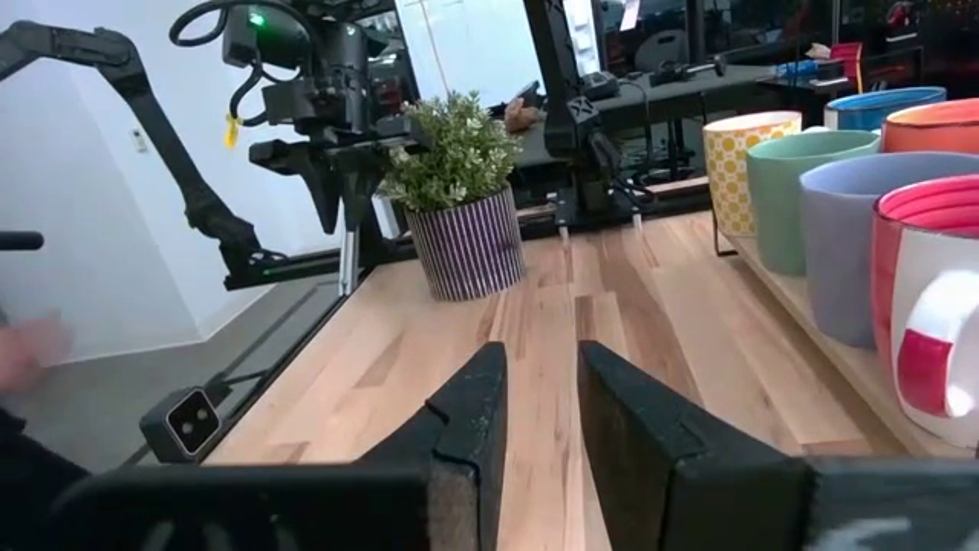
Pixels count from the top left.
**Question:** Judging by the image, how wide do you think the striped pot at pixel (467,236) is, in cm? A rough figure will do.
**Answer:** About 12 centimeters across.

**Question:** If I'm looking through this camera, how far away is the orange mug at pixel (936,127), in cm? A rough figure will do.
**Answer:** 32 centimeters from the camera.

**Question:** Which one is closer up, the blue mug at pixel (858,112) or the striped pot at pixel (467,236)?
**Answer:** Closer: the blue mug

